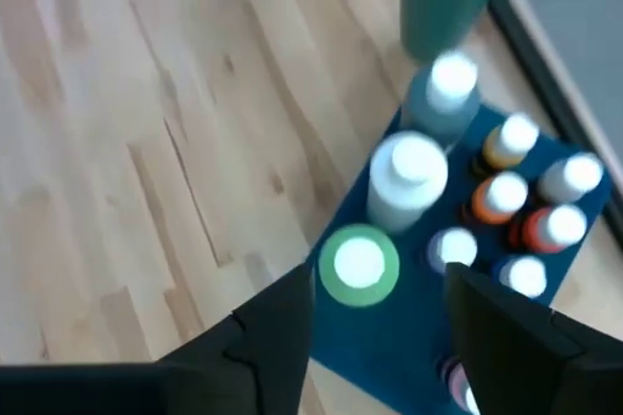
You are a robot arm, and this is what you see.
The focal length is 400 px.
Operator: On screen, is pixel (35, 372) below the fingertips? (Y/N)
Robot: Y.
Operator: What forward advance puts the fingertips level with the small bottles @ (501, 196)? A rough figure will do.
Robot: ~18 centimetres.
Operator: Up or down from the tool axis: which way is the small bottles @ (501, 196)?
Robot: Down.
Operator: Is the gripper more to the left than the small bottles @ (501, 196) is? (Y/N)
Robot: Y.
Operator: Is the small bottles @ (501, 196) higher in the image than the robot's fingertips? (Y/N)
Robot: Y.
